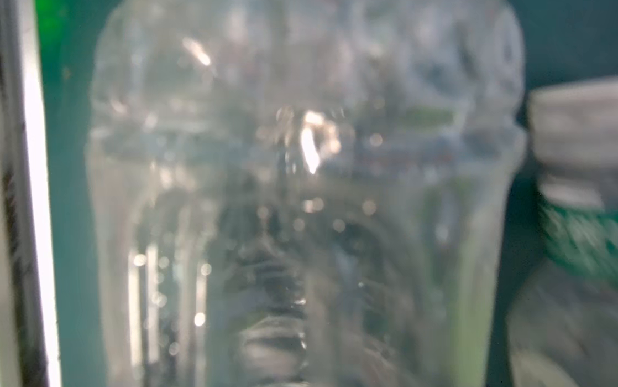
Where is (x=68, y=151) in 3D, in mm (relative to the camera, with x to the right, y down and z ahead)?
(-77, -13, 114)

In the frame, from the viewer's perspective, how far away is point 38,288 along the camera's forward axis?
0.124m

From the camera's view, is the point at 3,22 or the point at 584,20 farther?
the point at 584,20

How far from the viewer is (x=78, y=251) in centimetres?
12.3

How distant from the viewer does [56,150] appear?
113mm

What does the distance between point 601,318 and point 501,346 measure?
0.044 meters

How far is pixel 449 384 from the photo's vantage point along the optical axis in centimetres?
8.6

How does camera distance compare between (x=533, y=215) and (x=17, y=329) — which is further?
(x=533, y=215)

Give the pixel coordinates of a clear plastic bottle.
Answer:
[302,184]

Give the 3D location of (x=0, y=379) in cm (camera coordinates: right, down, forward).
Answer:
(-9.5, 5.2, 11.8)

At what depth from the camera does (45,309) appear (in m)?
0.127

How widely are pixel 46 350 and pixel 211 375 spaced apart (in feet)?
0.250

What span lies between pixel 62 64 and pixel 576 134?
15.5cm

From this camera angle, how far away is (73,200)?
0.118 m

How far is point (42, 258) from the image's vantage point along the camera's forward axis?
122mm

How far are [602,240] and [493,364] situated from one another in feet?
0.212

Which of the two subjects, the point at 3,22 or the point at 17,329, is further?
the point at 17,329

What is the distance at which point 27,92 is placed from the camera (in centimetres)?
10.7
